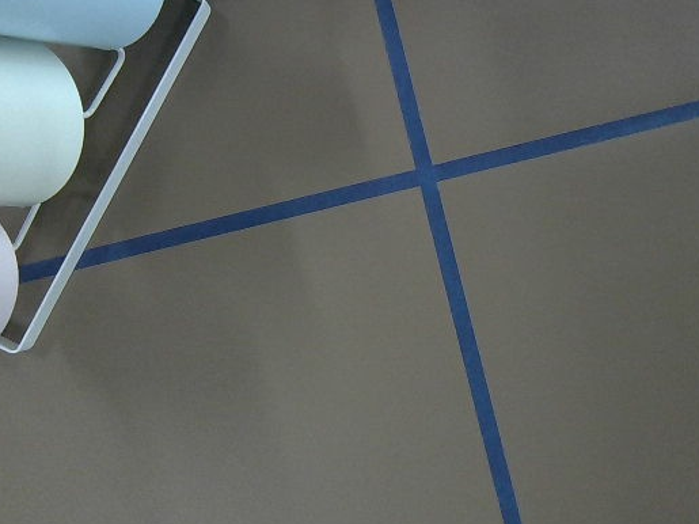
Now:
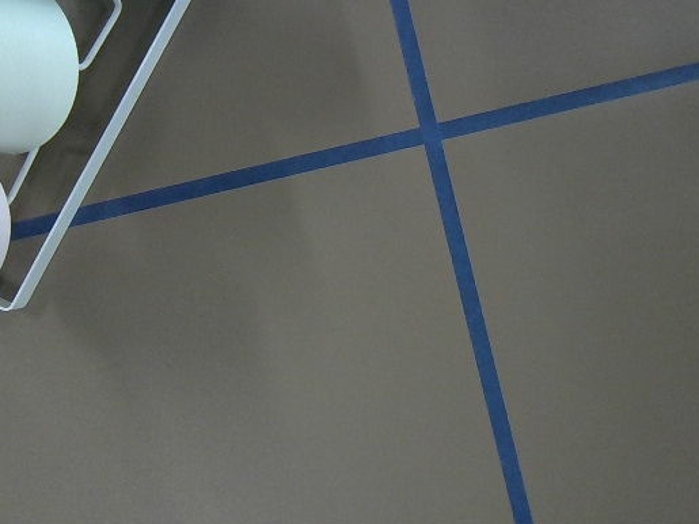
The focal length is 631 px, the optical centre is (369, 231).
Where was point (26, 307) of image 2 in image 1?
[33, 349]
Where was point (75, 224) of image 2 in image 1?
[80, 267]
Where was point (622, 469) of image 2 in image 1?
[618, 504]
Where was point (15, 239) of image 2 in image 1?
[22, 282]
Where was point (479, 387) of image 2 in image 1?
[476, 424]
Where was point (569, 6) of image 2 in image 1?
[559, 50]
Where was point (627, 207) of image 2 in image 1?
[619, 245]
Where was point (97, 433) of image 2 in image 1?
[101, 472]
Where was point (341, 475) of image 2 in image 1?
[341, 512]
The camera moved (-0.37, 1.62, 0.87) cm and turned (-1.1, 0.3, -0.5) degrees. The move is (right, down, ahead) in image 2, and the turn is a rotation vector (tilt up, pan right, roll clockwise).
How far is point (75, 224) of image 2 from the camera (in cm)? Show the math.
Same point in image 1: (80, 267)
Lens distortion: small
Without the rotation = (80, 267) rotated by (1.1, -0.3, 0.5) degrees = (76, 252)
Disparity in y = 252 - 224 = 28 px
Pixels from centre = 252 - 231 = 21 px
Depth = (focal length * move down - pixels from centre * move ahead) / disparity = (631 * 1.62 - 21 * 0.87) / 28 = (1022.22 - 18.27) / 28 = 1003.95 / 28 = 35.9 cm
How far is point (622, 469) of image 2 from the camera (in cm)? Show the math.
Same point in image 1: (618, 504)
Lens distortion: small
Without the rotation = (618, 504) rotated by (1.1, -0.3, 0.5) degrees = (610, 491)
Disparity in y = 491 - 469 = 22 px
Pixels from centre = 491 - 231 = 260 px
Depth = (focal length * move down - pixels from centre * move ahead) / disparity = (631 * 1.62 - 260 * 0.87) / 22 = (1022.22 - 226.2) / 22 = 796.02 / 22 = 36.2 cm
